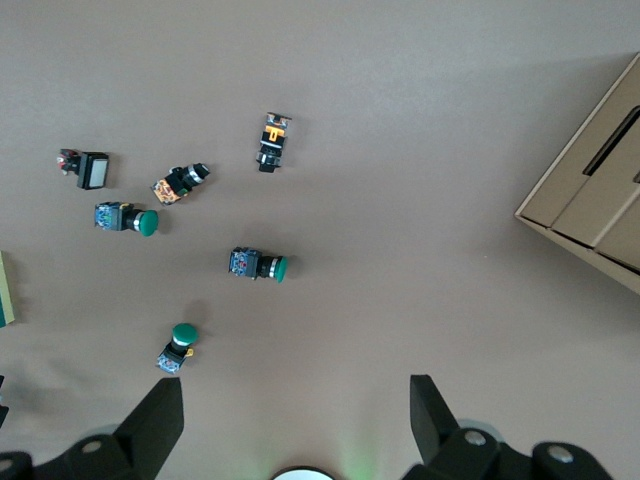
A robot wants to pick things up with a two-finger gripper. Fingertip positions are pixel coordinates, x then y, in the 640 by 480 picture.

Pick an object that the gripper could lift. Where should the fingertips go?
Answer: [[258, 280], [261, 243]]

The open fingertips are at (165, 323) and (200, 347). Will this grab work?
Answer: Yes

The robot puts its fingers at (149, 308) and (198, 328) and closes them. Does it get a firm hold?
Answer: No

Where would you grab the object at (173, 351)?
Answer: [[151, 345], [205, 355]]

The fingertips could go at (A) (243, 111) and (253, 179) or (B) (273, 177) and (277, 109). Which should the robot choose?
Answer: B

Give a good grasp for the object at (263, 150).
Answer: [[256, 140], [292, 149]]

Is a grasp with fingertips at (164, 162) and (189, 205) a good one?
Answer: Yes

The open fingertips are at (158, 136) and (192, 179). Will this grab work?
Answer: No

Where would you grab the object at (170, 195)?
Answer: [[169, 164], [196, 198]]

